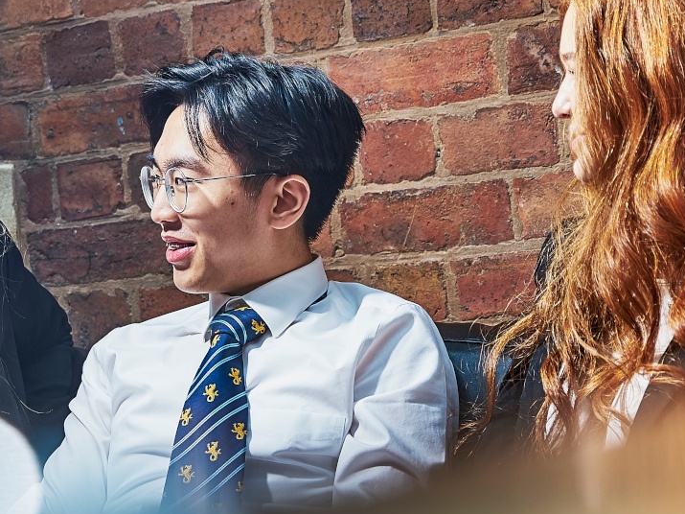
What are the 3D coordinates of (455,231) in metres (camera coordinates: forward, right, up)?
(2.43, 0.20, 0.05)

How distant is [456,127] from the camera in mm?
2407

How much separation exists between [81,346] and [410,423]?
901 mm

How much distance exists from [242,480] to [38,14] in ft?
3.72

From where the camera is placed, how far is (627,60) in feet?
6.02

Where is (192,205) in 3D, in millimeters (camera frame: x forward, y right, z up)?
(2126, -243, 83)

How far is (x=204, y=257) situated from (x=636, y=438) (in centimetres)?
185

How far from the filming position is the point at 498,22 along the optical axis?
237 centimetres

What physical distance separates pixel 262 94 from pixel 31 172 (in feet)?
2.26

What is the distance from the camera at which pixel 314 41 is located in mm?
2466

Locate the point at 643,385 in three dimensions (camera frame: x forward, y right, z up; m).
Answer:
(1.83, 0.39, -0.17)

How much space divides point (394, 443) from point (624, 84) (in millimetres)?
598

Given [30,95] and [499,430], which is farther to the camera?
[30,95]

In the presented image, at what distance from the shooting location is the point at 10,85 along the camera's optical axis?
8.64 feet

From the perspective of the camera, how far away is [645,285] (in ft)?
6.10

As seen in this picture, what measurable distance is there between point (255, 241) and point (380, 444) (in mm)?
407

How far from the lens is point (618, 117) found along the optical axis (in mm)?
1857

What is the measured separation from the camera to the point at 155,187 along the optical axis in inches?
86.2

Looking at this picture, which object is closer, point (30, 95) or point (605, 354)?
point (605, 354)

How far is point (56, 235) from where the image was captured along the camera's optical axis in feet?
8.64
